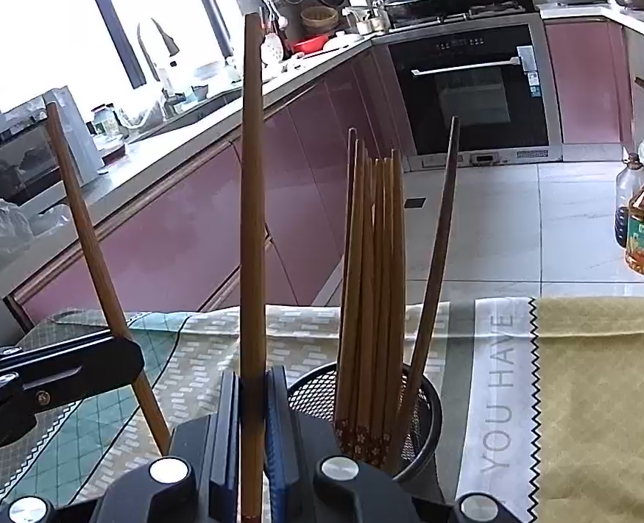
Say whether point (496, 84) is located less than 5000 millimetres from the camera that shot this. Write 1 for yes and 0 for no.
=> 1
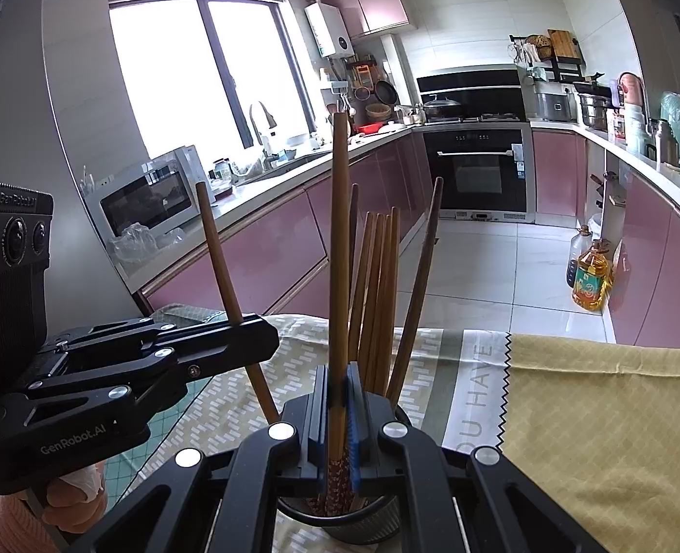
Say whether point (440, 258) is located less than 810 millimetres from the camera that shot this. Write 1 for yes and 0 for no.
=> 0
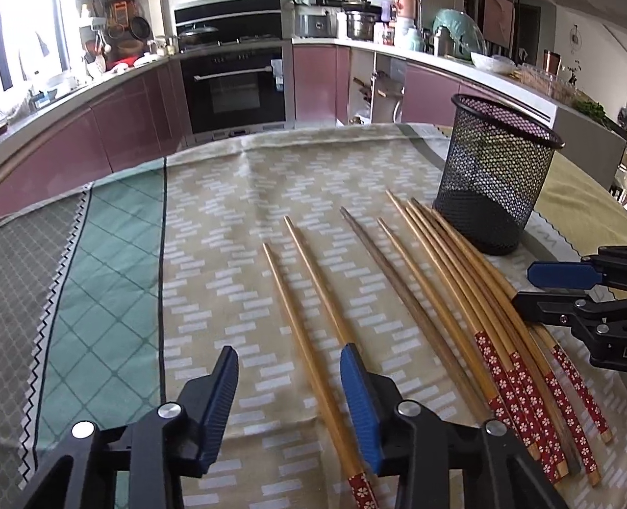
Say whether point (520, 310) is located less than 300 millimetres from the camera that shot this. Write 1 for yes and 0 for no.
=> 1
